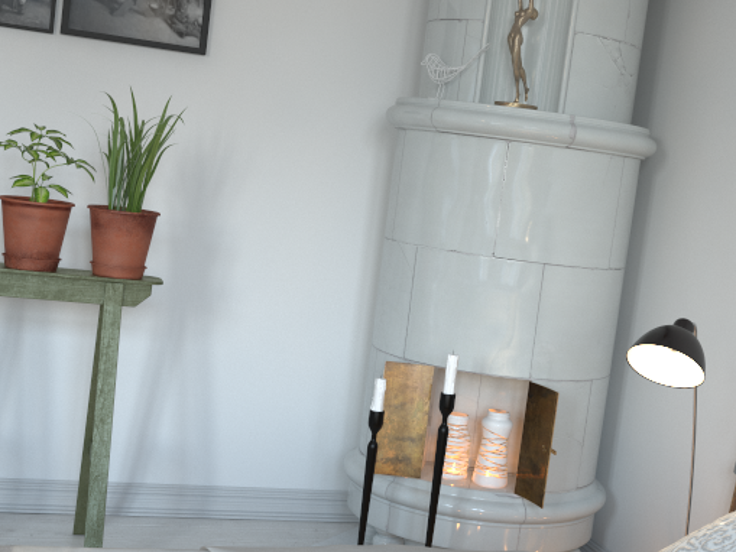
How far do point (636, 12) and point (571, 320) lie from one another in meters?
0.87

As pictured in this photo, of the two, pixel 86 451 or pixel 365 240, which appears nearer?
pixel 86 451

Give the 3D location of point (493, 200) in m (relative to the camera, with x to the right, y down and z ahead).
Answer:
(0.33, -0.20, 3.38)

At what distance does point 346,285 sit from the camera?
13.4ft

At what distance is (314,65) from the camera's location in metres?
3.96

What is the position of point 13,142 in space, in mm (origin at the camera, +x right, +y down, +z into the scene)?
(-893, -337, 3308)

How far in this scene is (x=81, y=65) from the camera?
3.78 meters

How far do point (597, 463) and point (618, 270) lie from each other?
0.71 meters

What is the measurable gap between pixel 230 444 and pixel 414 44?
1381mm

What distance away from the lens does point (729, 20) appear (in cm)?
344

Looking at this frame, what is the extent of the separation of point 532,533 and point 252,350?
1.09 m

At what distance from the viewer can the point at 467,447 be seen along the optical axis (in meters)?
3.54

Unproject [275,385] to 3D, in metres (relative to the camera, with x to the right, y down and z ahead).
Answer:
(-0.29, 0.34, 4.05)

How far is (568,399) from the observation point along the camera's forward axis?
3.48m

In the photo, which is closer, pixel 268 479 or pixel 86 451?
pixel 86 451

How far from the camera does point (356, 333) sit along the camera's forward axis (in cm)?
410

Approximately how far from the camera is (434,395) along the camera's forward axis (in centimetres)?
367

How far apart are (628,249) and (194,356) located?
137cm

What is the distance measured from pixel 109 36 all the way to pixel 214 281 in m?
0.78

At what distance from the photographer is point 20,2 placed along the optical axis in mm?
3709

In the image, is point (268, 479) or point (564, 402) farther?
point (268, 479)
